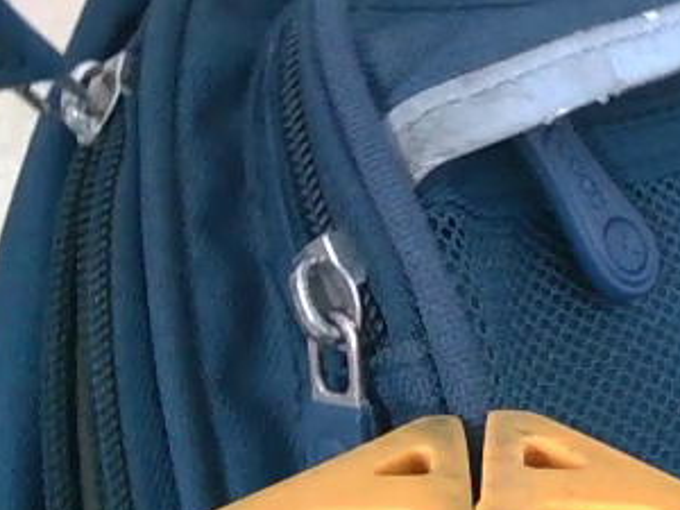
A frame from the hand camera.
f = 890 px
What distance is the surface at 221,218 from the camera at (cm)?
12.7 cm.

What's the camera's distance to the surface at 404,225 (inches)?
4.1 in.

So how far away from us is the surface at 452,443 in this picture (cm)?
8.6 cm.

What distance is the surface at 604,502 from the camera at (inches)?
2.9 in.

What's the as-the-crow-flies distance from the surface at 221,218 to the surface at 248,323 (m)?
0.015 m.

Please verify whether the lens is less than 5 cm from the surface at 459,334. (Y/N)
N.

